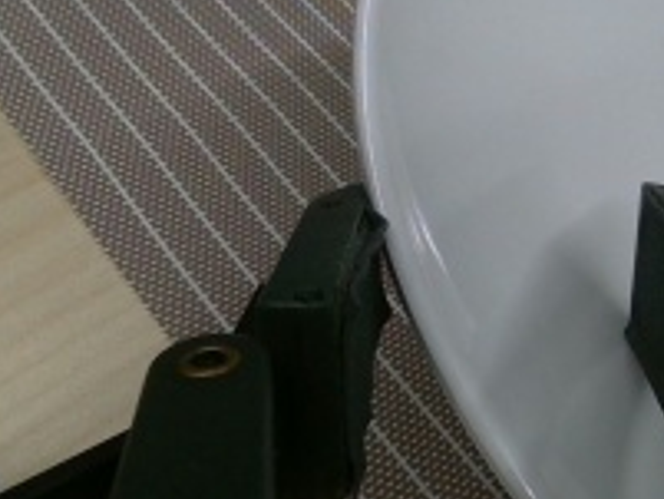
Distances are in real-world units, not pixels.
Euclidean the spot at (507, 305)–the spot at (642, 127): 48 mm
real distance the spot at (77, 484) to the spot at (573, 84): 90 mm
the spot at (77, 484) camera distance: 71 mm
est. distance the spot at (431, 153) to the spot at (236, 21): 166 mm
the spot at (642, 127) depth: 116 mm
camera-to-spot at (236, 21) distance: 243 mm
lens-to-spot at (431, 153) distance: 97 mm
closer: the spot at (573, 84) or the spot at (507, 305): The spot at (507, 305)
